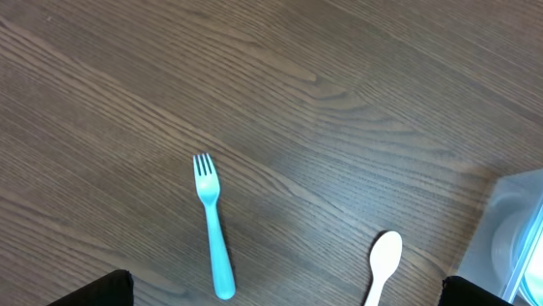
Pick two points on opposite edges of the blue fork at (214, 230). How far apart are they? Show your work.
Physical size ~ 15.9 cm
Opposite edges: (203, 154), (225, 300)
Size in pixels = sqrt((225 - 203)**2 + (300 - 154)**2) = 148 px
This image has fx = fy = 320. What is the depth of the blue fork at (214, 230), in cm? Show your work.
Distance from the camera = focal length * physical size / size in pixels = 320 * 15.9 / 148 = 34.4 cm
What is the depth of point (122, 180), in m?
0.35
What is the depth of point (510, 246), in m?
0.31
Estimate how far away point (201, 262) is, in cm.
34.5
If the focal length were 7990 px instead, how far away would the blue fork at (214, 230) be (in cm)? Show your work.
Distance from the camera = focal length * physical size / size in pixels = 7990 * 15.9 / 148 = 858.4 cm
